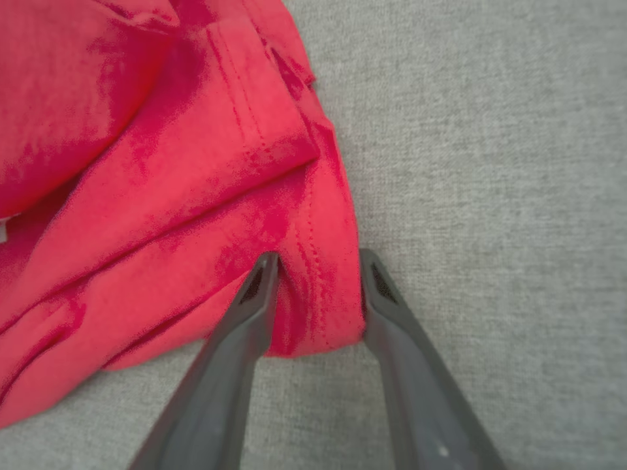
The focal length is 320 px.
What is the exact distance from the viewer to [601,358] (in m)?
0.07

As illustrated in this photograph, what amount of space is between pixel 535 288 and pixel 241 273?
85mm

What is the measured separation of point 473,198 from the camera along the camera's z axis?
0.09m

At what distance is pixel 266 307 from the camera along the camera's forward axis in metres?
0.08

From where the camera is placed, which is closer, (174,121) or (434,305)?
(434,305)

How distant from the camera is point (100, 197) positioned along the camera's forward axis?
0.12 m

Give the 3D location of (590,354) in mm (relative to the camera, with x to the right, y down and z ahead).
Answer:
(66, 28, 75)

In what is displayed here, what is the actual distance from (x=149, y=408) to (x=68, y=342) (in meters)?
0.04

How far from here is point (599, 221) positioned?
8.2 cm

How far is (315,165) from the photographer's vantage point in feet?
0.35

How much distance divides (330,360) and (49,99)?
125 millimetres

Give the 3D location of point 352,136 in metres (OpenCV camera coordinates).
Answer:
(0.014, -0.034, 0.113)

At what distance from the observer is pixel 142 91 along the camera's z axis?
0.12m

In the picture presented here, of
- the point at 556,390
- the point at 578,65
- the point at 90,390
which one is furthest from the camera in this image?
the point at 90,390

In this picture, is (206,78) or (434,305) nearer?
(434,305)

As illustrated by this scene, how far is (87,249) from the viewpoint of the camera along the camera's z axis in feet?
0.38

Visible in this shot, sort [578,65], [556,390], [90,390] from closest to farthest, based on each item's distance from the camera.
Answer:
[556,390] < [578,65] < [90,390]

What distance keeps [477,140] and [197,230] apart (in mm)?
96

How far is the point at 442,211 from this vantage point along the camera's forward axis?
0.313 ft

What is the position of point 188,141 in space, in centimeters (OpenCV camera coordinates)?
(-4.4, -3.3, 11.2)

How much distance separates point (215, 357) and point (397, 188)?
71mm

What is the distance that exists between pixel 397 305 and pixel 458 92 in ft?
0.25
